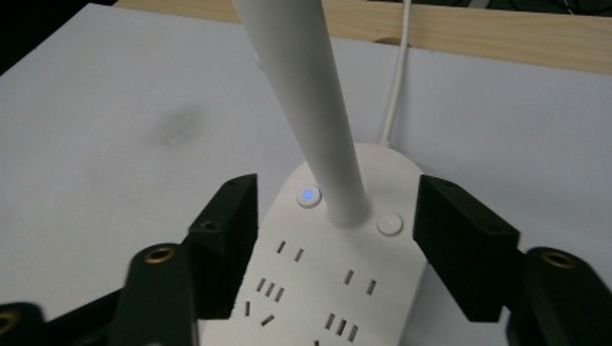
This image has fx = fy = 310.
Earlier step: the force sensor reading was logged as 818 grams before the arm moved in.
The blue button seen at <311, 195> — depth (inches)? It's roughly 7.8 in from the lens.
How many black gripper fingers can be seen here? There are two black gripper fingers.
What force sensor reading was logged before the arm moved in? The logged reading was 818 grams.
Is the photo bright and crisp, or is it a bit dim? It is a bit dim and slightly soft, though the main objects are still clear.
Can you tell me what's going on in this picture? A black two-fingered gripper is positioned over a white device with an upright pole, round buttons and socket-like slots, sitting on a pale tabletop.
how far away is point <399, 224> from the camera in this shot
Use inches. Estimated at 6.8 in.
